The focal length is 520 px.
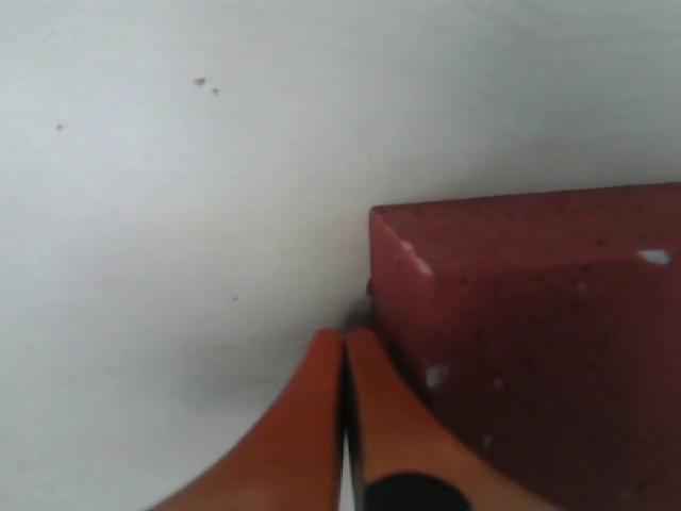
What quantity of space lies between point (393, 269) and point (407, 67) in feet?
0.166

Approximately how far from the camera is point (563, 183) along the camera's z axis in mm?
139

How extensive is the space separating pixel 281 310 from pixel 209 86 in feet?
0.190

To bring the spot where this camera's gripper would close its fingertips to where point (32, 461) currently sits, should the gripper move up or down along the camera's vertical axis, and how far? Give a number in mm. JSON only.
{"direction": "down", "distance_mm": 28}

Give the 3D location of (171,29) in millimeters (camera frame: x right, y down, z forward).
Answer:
(-37, -45, 117)

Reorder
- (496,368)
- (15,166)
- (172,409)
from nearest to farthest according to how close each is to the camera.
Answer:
(496,368) < (15,166) < (172,409)

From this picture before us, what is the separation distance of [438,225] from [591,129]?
0.187 ft

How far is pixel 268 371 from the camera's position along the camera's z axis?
0.462 ft

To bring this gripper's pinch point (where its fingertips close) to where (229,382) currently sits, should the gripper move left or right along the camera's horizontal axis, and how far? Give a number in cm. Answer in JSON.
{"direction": "left", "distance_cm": 3.1}

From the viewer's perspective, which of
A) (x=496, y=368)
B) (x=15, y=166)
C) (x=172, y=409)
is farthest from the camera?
(x=172, y=409)

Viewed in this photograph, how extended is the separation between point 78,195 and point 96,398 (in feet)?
0.178

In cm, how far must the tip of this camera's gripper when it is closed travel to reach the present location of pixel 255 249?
3.7

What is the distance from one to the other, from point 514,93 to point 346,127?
0.142ft

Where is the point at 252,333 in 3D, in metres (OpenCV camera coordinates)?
(-0.023, 0.027, 0.138)

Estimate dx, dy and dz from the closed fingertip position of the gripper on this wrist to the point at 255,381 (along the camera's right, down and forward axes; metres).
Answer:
(-0.024, 0.008, 0.022)

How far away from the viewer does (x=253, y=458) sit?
69mm

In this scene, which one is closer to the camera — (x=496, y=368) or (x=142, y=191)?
(x=496, y=368)

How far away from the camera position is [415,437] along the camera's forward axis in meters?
0.075

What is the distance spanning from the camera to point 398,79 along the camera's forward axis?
126 mm

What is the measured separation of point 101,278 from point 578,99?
0.128m

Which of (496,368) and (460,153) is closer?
(496,368)

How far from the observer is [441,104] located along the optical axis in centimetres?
12.9

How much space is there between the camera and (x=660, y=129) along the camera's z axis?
0.461 feet

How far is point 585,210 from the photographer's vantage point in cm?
11.8

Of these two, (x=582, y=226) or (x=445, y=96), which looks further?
(x=445, y=96)

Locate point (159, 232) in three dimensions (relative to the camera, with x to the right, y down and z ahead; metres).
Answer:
(-0.044, 0.000, 0.129)

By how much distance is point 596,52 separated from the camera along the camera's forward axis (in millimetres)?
133
